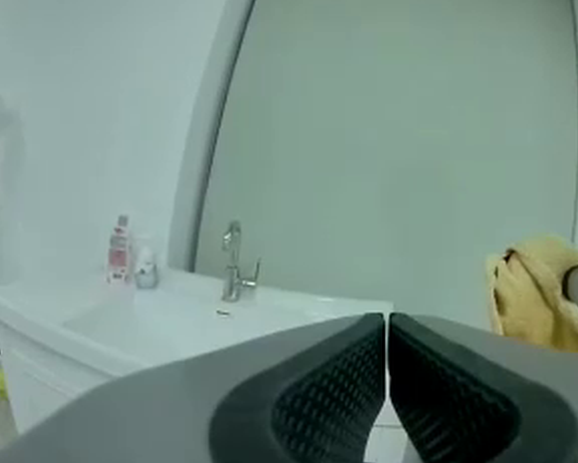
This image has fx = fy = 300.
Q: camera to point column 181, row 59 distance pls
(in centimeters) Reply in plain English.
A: Roughly 102.5 centimeters from the viewpoint.
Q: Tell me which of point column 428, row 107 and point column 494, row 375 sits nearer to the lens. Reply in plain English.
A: The nearer one is point column 494, row 375.
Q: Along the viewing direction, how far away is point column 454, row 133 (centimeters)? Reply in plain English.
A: 100.7 centimeters or so.
